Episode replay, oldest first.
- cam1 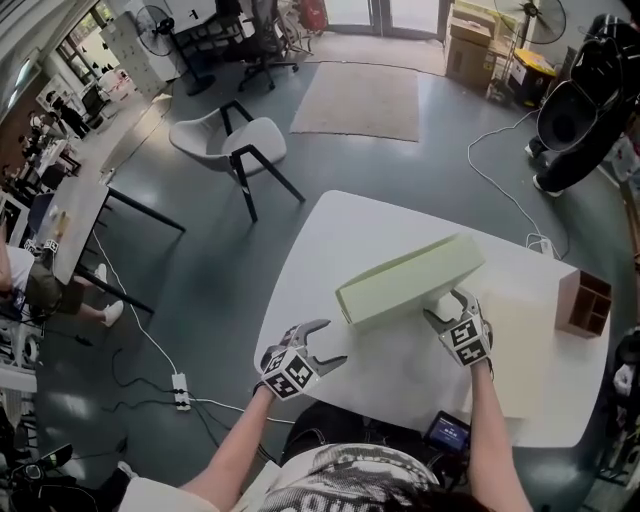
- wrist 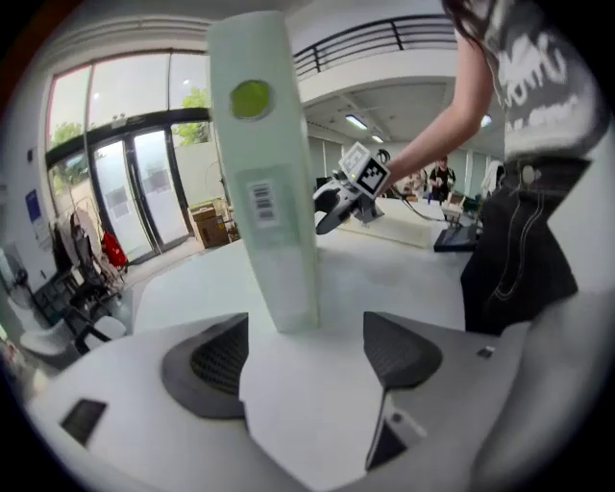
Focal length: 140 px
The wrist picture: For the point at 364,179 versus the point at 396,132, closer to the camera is the point at 364,179.
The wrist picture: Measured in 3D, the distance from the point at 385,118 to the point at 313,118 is 7.2ft.
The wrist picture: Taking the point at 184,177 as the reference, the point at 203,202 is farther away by 1.4ft.
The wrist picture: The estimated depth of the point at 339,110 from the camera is 9.5ft.
